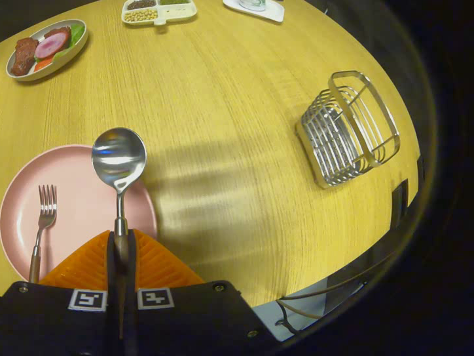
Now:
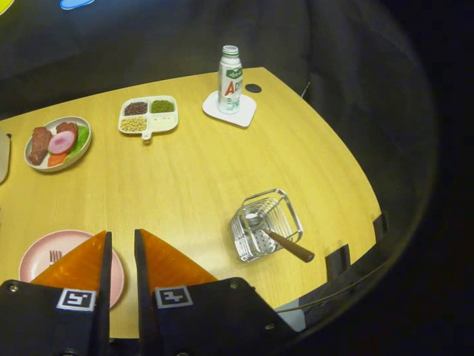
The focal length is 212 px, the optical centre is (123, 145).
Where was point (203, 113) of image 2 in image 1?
[226, 7]
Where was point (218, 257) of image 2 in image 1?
[288, 175]
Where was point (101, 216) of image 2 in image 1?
[109, 121]
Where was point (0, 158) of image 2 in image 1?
out of view
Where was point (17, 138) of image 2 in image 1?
[1, 59]
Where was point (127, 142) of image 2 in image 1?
[135, 33]
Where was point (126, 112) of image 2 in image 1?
[129, 7]
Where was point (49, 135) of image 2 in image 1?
[36, 43]
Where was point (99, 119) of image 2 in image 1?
[97, 17]
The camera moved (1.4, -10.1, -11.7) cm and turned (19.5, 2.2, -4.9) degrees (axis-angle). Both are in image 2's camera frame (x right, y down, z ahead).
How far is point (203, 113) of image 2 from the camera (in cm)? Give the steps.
In image 1: (226, 7)
Lens distortion: too large to triangulate
Estimated depth ≈ 54.4 cm
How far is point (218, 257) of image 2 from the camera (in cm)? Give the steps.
In image 1: (288, 175)
Lens distortion: too large to triangulate
Estimated depth ≈ 27.3 cm
